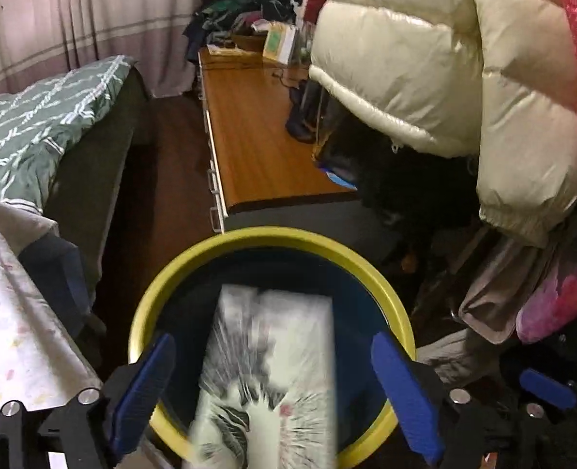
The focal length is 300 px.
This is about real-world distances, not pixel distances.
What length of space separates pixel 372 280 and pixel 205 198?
51.40 inches

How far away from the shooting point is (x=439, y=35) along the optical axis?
0.597 ft

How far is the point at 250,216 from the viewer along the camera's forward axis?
54.0 centimetres

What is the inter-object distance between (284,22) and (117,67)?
102.4 centimetres

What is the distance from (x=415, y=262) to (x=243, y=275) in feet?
1.032

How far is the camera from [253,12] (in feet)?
4.866

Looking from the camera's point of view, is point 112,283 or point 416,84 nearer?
point 416,84

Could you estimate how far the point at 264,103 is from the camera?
86.0 cm

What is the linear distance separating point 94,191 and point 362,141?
86.3cm

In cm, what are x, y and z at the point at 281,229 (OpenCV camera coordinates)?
(-0.7, -0.5, 30.1)

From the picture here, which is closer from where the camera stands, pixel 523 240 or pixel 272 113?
pixel 523 240

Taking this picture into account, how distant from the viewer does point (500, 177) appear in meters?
0.186

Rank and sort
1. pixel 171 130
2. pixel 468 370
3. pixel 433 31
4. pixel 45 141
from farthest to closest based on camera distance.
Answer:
pixel 171 130 > pixel 45 141 > pixel 468 370 > pixel 433 31

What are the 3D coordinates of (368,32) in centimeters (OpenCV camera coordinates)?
(8.4, -20.8, 24.5)

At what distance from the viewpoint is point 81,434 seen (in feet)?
0.154

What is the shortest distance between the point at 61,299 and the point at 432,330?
2.309 ft

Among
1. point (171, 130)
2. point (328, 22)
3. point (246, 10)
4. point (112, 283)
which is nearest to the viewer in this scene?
point (328, 22)

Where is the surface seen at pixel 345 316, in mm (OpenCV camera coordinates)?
(62, 87, 307)

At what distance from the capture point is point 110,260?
1.118m

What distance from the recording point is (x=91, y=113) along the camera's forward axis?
836mm

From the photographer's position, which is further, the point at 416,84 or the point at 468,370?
the point at 468,370

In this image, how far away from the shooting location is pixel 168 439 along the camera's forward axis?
5.99 inches

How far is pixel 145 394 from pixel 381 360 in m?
0.083
